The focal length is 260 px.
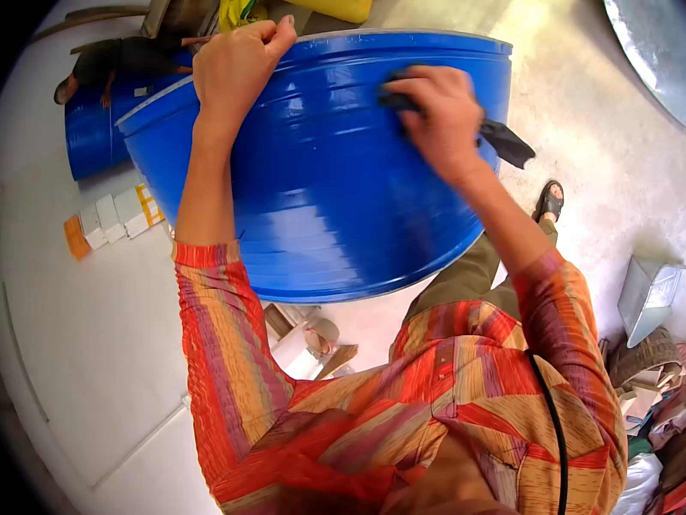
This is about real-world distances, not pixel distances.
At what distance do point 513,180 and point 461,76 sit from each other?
92.7 cm

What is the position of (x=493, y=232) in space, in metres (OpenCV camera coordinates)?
(0.175, -0.030, 0.271)

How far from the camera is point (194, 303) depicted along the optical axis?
9.68 inches

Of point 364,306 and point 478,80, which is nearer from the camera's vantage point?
point 478,80

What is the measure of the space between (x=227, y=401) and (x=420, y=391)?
17.5 cm

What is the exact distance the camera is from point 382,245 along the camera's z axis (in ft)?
1.580

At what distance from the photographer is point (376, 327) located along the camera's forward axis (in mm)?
1875

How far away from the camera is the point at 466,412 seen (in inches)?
7.50

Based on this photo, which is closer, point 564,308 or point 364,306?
point 564,308

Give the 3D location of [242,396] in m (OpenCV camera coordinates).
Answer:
(-0.090, 0.119, 0.195)

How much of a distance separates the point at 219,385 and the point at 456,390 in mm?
219

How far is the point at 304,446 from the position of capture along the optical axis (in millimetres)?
165

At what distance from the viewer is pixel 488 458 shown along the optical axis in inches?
5.19

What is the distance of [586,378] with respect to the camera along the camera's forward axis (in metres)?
0.144

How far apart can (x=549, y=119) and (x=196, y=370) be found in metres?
1.258

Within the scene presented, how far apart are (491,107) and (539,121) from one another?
1.914 ft

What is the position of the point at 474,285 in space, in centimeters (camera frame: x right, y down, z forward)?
(36.0, 7.8, 65.6)

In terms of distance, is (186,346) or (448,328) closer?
(186,346)

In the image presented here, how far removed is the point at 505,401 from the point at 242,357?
251 millimetres

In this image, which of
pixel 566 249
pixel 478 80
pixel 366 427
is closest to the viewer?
pixel 366 427

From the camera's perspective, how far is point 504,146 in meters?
0.311

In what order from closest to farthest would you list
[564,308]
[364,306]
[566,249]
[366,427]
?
[366,427]
[564,308]
[566,249]
[364,306]

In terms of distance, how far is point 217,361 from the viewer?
0.209 metres
